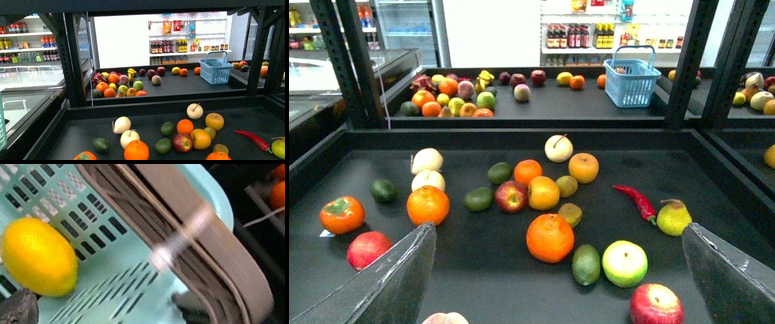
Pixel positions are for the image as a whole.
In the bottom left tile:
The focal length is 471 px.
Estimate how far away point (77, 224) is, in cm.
43.4
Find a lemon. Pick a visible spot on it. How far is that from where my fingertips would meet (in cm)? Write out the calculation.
Where the fingertips would meet: pixel (221, 307), depth ≈ 10.2 cm
Lemon: pixel (39, 256), depth ≈ 41.2 cm
Forward = object depth - fingertip depth = 41.2 - 10.2 = 31.0 cm
Right of the fingertips ≈ -13.3 cm
Down from the fingertips ≈ 2.1 cm
Distance = √(forward² + right² + down²) = √(31.0² + (-13.3)² + 2.1²) = 33.8 cm
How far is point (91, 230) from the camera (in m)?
0.431
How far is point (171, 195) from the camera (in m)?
0.163
